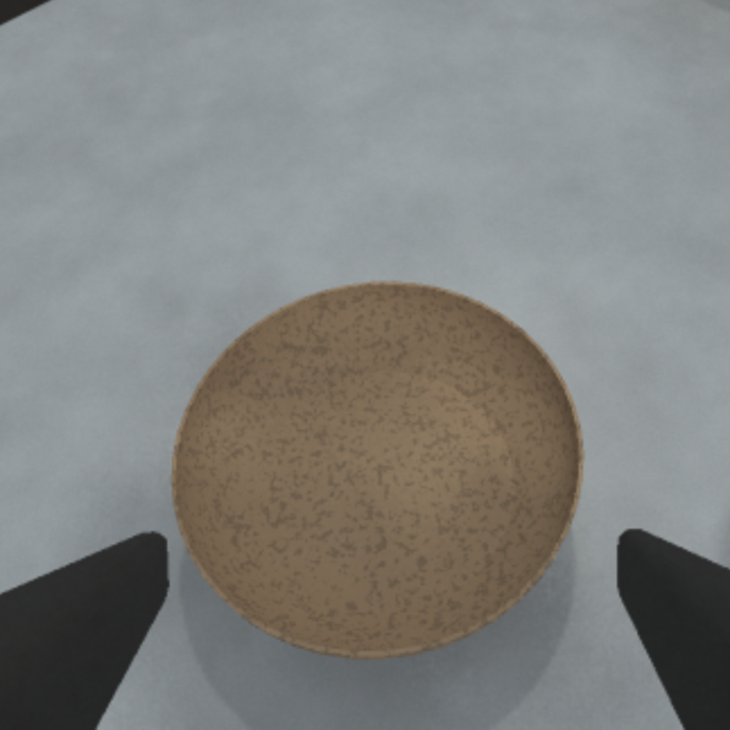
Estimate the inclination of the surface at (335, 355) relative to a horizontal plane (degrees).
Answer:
42 degrees
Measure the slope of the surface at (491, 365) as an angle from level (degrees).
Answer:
50 degrees
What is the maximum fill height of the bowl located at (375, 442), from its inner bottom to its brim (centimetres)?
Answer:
2.6cm
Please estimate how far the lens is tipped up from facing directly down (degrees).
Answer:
33 degrees
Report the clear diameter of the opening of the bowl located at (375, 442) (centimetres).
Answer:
11.5cm
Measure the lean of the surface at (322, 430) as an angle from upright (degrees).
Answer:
90 degrees
